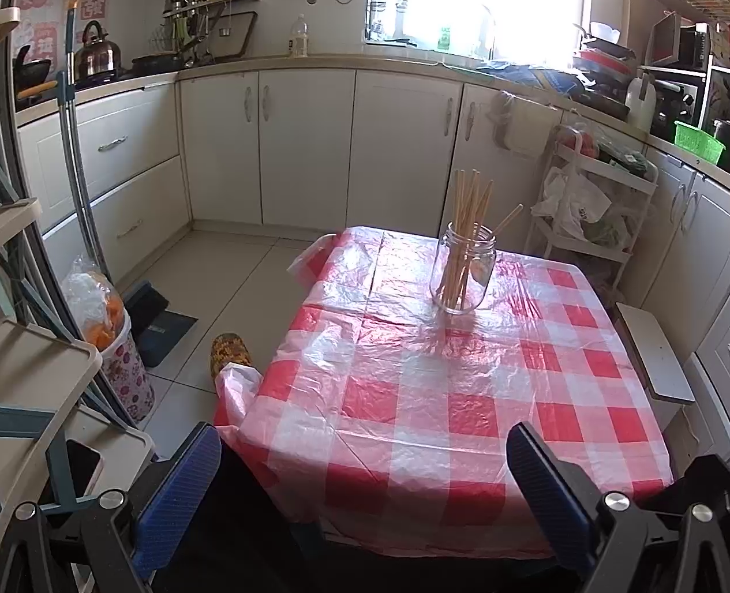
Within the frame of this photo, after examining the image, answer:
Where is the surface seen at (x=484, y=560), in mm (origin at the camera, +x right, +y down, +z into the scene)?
(244, 523, 538)

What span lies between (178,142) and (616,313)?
1.76m

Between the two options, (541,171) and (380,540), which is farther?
(541,171)

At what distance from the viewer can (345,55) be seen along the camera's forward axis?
1.45 meters

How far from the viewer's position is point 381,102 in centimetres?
113.0

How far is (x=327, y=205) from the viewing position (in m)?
1.40

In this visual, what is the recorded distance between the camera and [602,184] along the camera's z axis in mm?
958

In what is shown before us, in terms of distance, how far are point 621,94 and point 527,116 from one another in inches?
26.21

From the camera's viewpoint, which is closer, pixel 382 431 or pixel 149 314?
pixel 382 431

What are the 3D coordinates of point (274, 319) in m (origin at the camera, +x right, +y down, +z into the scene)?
(-0.289, 0.073, 1.119)

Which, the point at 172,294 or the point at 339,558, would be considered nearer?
the point at 339,558

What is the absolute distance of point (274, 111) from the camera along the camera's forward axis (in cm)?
119.4

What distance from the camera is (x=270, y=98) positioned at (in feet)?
3.82

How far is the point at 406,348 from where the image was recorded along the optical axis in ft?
1.43

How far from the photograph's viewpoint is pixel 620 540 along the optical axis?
4.7 cm

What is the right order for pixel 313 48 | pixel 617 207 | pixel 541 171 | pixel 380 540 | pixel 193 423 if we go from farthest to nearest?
pixel 313 48, pixel 541 171, pixel 617 207, pixel 193 423, pixel 380 540

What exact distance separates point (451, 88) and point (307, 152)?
23.13 inches

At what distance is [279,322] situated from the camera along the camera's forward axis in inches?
43.89

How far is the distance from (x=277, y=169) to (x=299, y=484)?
128.2 cm

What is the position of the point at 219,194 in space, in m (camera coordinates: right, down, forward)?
(-0.639, -0.459, 1.435)

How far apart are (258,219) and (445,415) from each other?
4.405 ft

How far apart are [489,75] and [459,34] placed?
2.093 feet

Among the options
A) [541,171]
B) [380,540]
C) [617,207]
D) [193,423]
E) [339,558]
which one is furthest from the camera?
[541,171]
